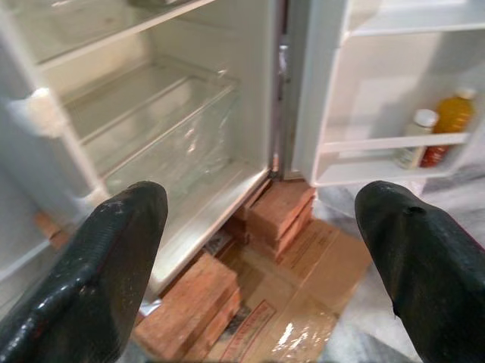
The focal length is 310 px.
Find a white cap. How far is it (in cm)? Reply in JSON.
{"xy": [425, 117], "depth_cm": 62.4}
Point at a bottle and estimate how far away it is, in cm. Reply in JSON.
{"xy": [408, 156], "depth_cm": 70.9}
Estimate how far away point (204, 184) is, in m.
0.731
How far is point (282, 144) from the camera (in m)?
0.699
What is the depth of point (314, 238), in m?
0.938
